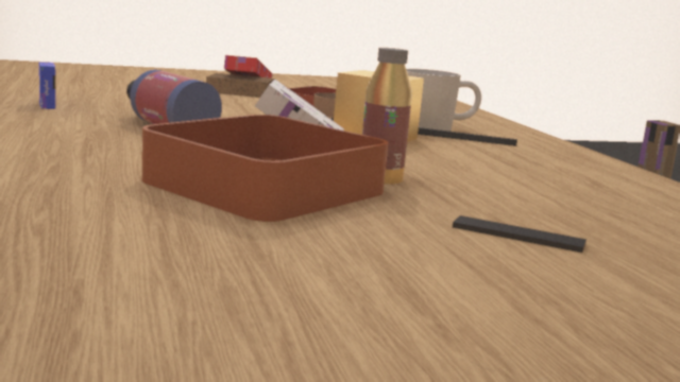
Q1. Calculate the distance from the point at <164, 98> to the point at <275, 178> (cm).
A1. 34 centimetres

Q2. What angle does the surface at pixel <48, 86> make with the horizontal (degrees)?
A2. 90 deg

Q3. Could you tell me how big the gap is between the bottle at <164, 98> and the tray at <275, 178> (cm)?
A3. 12 centimetres

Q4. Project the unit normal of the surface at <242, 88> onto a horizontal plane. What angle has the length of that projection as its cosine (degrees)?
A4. 0 deg

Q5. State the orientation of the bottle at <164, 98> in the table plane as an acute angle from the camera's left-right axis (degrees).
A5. 48 deg

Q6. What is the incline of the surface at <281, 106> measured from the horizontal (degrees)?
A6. 90 deg

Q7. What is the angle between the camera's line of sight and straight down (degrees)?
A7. 75 deg

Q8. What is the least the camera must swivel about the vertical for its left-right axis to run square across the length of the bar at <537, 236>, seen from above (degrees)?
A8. 68 deg

